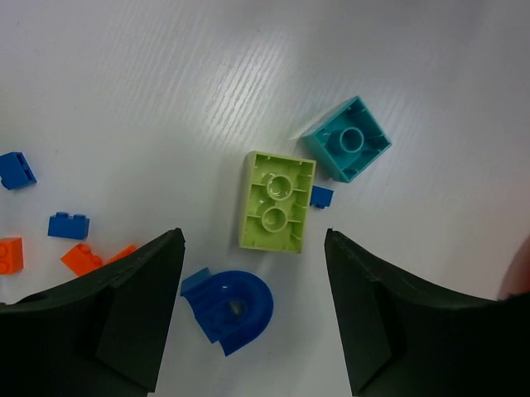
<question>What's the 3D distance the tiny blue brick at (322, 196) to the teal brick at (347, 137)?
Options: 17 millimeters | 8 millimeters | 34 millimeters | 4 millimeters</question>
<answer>34 millimeters</answer>
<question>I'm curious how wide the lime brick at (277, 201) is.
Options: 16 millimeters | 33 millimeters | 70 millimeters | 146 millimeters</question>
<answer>33 millimeters</answer>
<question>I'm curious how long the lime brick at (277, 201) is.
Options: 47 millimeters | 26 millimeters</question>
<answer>47 millimeters</answer>
